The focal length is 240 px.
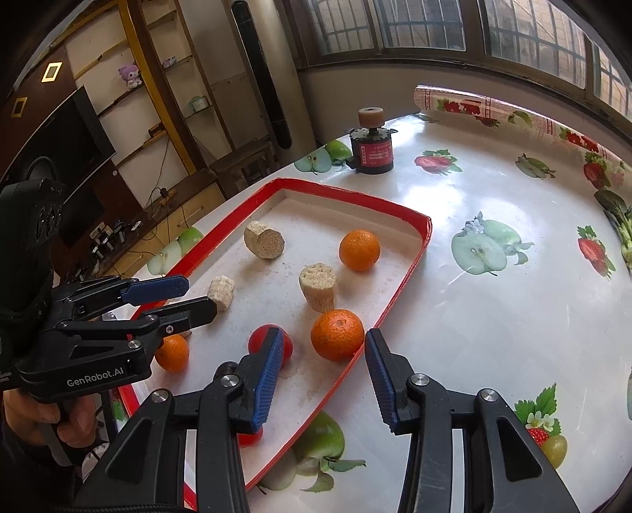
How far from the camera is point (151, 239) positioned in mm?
1384

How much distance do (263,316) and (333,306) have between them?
6.3 centimetres

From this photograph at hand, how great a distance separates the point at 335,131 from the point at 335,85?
0.43m

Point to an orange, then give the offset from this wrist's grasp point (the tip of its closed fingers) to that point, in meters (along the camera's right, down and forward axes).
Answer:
(337,334), offset (0.008, 0.004, 0.022)

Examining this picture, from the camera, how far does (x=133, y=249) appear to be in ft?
4.30

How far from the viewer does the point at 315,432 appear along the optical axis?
0.14 m

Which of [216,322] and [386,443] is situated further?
[216,322]

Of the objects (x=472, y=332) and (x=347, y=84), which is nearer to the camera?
(x=472, y=332)

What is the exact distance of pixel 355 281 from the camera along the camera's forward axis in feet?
0.68

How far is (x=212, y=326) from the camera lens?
208 millimetres

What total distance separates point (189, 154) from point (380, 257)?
199.5cm

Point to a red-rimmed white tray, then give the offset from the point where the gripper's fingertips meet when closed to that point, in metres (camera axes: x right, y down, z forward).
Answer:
[411,268], offset (0.064, -0.039, 0.041)

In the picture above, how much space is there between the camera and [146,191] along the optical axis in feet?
5.03

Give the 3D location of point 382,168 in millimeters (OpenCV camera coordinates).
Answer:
(83, -143, 310)

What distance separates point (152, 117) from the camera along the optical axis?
1223mm

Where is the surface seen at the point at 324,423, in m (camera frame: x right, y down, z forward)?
(0.001, 0.103, 0.142)

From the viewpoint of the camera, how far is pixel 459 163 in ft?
0.98

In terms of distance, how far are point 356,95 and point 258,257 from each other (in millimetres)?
1657

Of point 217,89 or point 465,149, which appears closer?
point 465,149
